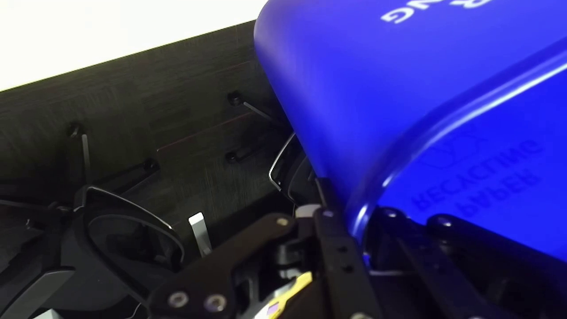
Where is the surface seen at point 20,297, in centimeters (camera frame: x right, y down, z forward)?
(-73.1, 37.9, 90.5)

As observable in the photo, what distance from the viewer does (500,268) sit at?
0.102 metres

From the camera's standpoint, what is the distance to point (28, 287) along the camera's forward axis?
906 mm

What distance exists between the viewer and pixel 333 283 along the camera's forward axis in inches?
3.20

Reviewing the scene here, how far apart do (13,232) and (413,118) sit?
166.4 cm

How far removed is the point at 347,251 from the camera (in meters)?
0.096

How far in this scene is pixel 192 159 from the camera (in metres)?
1.704

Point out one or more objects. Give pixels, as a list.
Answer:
- royal-blue plastic rectangular bin (336, 84)

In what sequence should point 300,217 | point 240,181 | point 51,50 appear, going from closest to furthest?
point 300,217
point 51,50
point 240,181

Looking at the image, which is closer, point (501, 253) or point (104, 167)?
point (501, 253)

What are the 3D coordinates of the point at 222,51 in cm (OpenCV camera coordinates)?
(-26.6, -48.0, 142.2)

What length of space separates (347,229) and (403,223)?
0.021 metres

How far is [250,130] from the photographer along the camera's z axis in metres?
1.812

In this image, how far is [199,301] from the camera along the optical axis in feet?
0.273

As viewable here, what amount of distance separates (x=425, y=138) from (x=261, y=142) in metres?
1.832

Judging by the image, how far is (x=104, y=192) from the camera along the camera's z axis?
1126mm

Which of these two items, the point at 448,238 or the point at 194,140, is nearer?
the point at 448,238

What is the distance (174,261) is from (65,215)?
407mm
